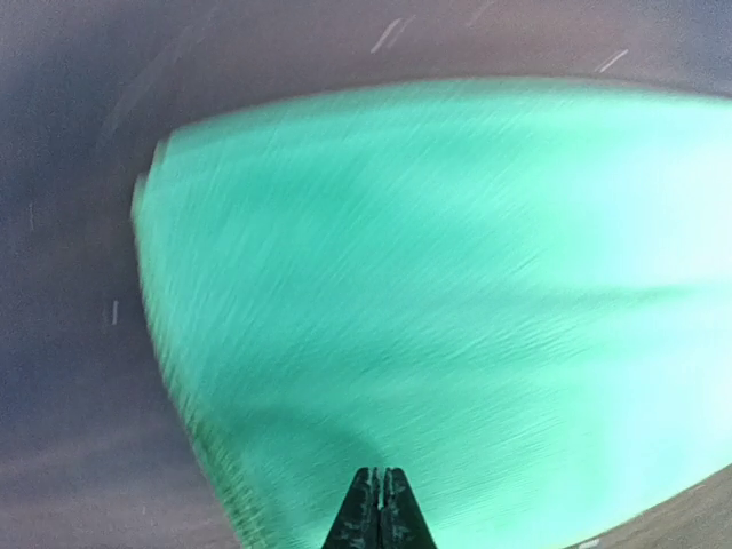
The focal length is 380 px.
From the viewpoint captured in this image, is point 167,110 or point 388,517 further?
point 167,110

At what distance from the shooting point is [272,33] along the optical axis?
0.10m

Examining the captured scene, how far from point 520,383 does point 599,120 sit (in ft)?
0.28

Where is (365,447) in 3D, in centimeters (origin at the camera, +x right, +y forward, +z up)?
(-0.3, 9.8, -4.4)

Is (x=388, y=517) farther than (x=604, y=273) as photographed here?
No

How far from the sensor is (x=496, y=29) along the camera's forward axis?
0.10m

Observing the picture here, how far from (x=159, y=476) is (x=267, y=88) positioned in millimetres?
130

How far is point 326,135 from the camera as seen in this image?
0.311ft

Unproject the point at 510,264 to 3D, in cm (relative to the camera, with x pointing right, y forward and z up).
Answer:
(3.6, 9.8, 0.6)

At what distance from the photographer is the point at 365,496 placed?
0.253 feet

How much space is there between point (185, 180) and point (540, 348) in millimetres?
107

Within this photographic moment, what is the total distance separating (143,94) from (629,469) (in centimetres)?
20.6

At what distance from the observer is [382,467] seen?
9.8 centimetres

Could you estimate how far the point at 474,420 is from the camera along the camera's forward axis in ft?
0.32

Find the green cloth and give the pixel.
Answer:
(435, 286)

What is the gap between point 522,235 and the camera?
9.8cm

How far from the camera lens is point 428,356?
9.7 cm
